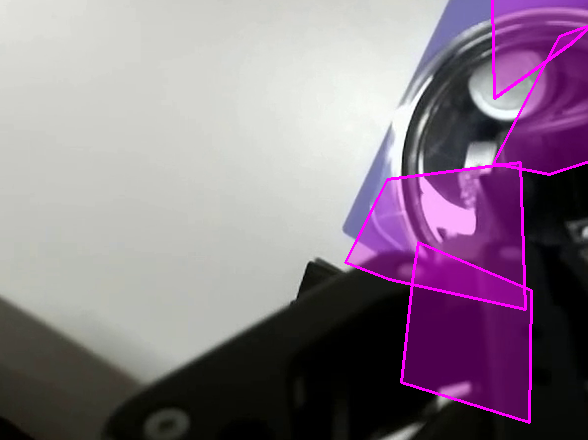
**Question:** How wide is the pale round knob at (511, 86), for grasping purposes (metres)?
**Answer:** The width of the pale round knob at (511, 86) is 0.022 meters.

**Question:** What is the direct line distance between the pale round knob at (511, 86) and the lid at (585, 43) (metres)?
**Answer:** The real-world distance between the pale round knob at (511, 86) and the lid at (585, 43) is approximately 0.021 meters.

